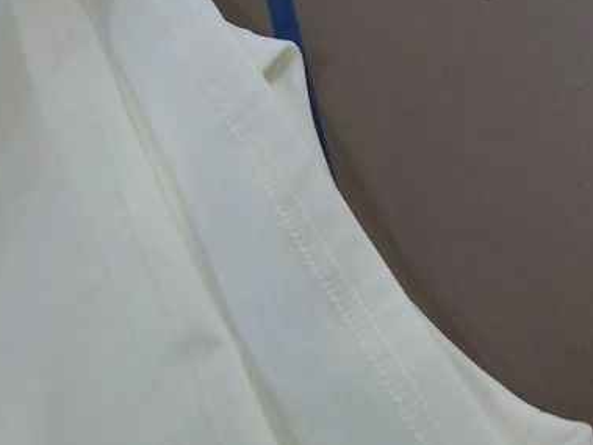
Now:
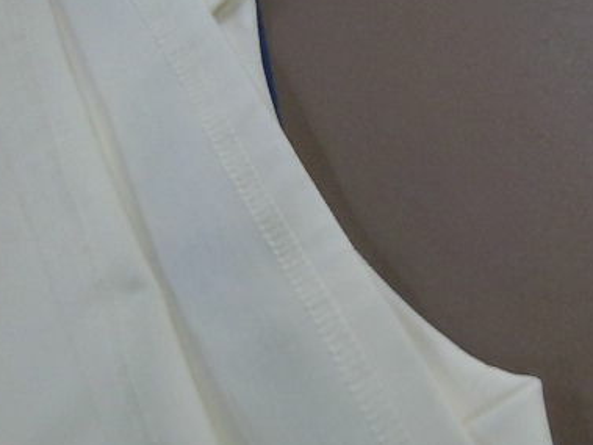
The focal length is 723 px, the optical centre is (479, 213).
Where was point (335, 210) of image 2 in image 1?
[391, 264]
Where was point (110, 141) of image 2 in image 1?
[179, 203]
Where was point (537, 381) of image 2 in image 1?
[589, 428]
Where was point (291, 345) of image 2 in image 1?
[360, 396]
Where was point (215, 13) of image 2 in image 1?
[265, 74]
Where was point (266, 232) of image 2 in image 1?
[329, 288]
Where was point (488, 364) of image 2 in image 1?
[542, 410]
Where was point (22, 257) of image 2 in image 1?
[109, 317]
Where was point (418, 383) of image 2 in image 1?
[478, 430]
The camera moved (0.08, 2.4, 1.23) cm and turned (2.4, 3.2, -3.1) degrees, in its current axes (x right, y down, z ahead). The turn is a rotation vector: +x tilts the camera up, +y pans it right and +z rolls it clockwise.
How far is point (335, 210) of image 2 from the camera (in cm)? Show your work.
Match in image 1: (391, 264)
Lens distortion: small
Corrected for the turn = (391, 264) rotated by (-2.4, -3.2, 3.1) degrees = (346, 289)
Disparity in y = 289 − 210 = 79 px
Pixels from centre = 289 − 213 = 76 px
Depth = (focal length × move down − pixels from centre × move ahead) ÷ disparity = (723 × 2.4 − 76 × 1.23) ÷ 79 = (1735.2 − 93.48) ÷ 79 = 1641.72 ÷ 79 = 20.8 cm
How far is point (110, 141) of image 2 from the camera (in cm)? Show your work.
Match in image 1: (179, 203)
Lens distortion: small
Corrected for the turn = (179, 203) rotated by (-2.4, -3.2, 3.1) degrees = (131, 216)
Disparity in y = 216 − 141 = 75 px
Pixels from centre = 216 − 213 = 3 px
Depth = (focal length × move down − pixels from centre × move ahead) ÷ disparity = (723 × 2.4 − 3 × 1.23) ÷ 75 = (1735.2 − 3.69) ÷ 75 = 1731.51 ÷ 75 = 23.1 cm
